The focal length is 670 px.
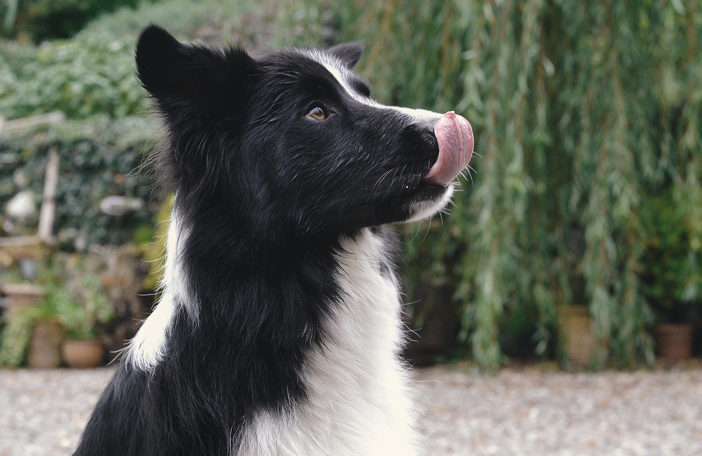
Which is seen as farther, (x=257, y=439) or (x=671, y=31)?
(x=671, y=31)

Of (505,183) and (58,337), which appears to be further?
(58,337)

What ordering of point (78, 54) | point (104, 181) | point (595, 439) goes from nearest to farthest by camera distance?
point (595, 439), point (104, 181), point (78, 54)

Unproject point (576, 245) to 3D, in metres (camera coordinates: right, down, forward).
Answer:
(2.36, 0.18, 7.01)

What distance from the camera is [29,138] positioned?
27.6 feet

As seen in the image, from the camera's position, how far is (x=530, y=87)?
4.85m

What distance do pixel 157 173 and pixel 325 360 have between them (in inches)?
31.4

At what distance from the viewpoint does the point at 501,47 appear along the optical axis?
14.3ft

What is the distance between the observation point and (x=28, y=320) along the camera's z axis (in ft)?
22.6

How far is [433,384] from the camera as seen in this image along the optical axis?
229 inches

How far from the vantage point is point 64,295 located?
284 inches

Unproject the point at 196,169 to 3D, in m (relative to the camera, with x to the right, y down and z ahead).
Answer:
(-0.44, -0.17, 1.92)

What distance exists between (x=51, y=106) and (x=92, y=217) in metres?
2.55

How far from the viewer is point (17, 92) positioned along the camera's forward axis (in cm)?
1002

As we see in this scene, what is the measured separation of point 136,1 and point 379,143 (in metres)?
14.4

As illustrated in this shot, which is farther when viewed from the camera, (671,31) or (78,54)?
(78,54)

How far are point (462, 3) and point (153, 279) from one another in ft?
13.7

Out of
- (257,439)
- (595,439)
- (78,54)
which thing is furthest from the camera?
(78,54)

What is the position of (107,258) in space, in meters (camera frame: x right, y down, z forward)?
(-2.66, 0.33, 7.31)

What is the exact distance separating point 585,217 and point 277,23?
288cm

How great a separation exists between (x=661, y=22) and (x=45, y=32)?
47.5 ft

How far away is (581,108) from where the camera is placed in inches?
188

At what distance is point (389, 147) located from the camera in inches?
74.7
